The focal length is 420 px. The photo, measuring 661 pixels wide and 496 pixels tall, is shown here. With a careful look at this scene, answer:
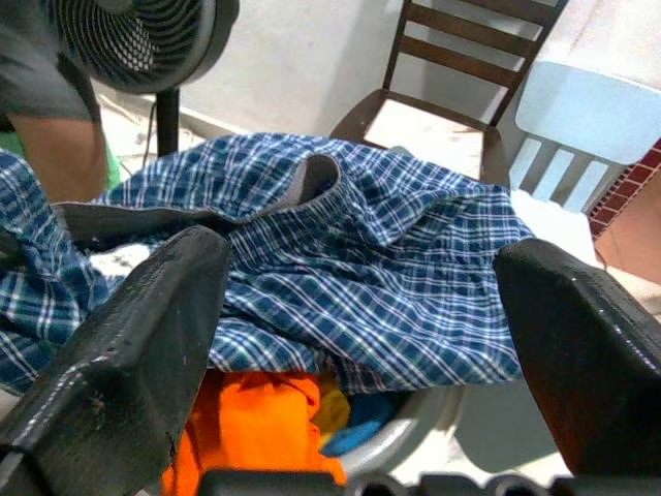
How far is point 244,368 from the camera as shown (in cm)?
26.5

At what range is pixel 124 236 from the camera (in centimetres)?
32.5

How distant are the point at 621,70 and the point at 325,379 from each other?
3.857 feet

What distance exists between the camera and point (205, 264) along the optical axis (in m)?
0.09

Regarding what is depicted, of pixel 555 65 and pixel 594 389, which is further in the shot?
pixel 555 65

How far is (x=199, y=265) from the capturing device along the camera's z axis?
0.08m

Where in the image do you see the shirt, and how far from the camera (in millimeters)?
[351, 259], 371 millimeters

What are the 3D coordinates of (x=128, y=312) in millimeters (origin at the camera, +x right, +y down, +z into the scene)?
(-30, 10, 63)

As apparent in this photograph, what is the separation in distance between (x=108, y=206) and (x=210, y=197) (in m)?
0.08

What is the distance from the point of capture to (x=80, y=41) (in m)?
0.58

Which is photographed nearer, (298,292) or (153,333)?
(153,333)

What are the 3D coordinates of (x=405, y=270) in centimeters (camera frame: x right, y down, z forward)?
(7.4, 2.4, 41.3)

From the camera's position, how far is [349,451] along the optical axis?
29.7 cm

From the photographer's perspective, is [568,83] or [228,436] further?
[568,83]

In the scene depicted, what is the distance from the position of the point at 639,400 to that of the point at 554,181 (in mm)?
1295

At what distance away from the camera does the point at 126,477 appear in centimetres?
6.4

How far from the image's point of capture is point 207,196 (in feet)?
1.16

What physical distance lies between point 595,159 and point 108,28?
1.17 m
